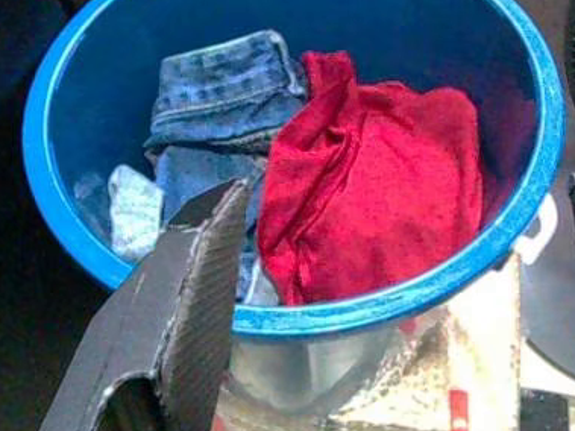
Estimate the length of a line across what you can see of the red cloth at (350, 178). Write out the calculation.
Actual span ≈ 15.6 cm
Endpoints: (266, 178), (481, 178)
Span in the image = 481 − 266 = 215 px
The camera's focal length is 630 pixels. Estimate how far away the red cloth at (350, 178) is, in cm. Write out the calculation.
Distance from the camera = focal length × actual span / span in the image = 630 × 15.6 / 215 = 45.7 cm
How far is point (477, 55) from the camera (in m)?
0.448
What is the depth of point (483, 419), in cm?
52.4
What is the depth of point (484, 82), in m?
0.445
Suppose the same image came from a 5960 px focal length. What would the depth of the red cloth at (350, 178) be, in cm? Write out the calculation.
Distance from the camera = focal length × actual span / span in the image = 5960 × 15.6 / 215 = 432.4 cm
